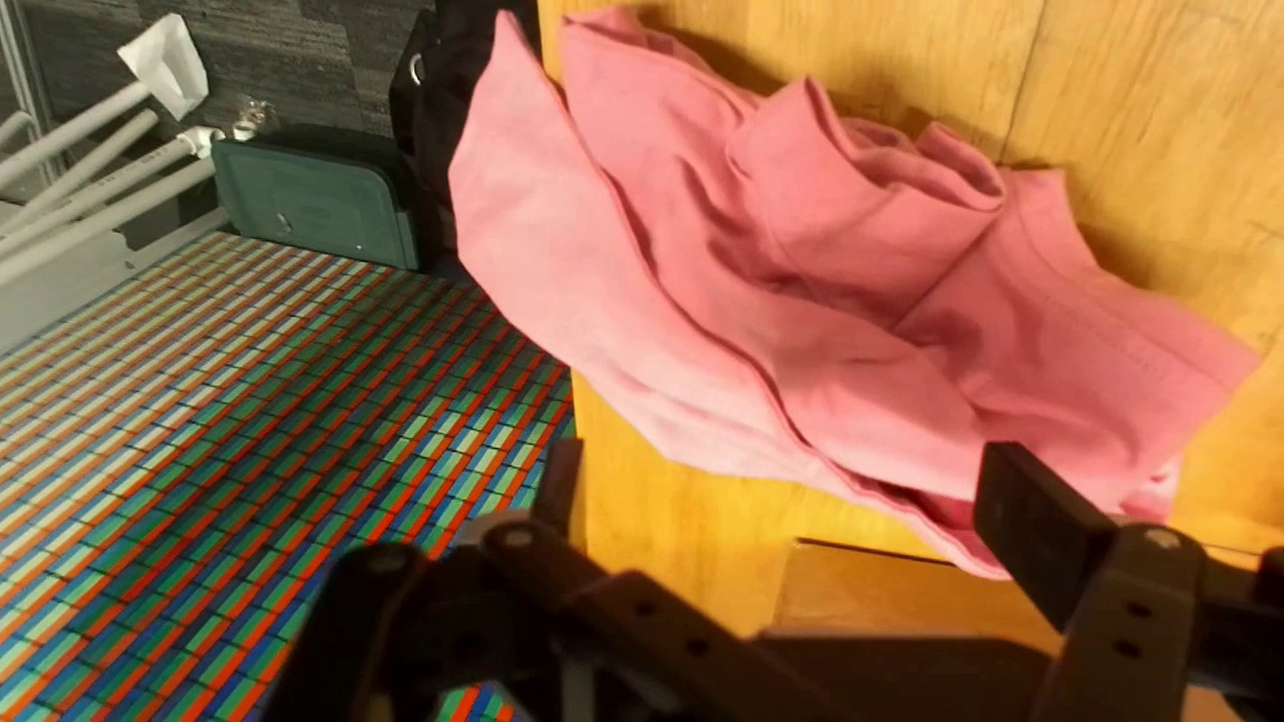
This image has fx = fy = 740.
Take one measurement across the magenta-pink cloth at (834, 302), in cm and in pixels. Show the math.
Actual size ≈ 24.3 cm
Opposite edges: (454, 159), (1190, 436)
Size in the image = √((1190 − 454)² + (436 − 159)²) = 786 px
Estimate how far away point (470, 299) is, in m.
1.250
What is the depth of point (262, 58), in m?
1.347
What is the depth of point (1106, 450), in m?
0.182
